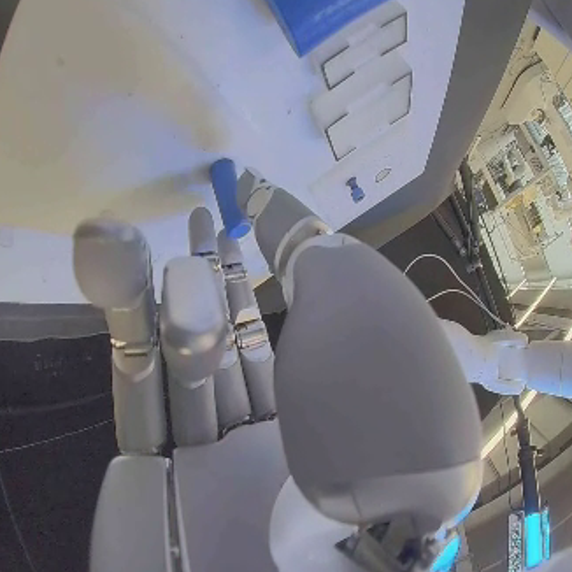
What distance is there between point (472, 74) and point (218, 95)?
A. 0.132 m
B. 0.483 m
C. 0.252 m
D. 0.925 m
C
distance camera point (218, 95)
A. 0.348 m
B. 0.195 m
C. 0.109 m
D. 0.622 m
C
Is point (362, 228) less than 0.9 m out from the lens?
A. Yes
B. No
A
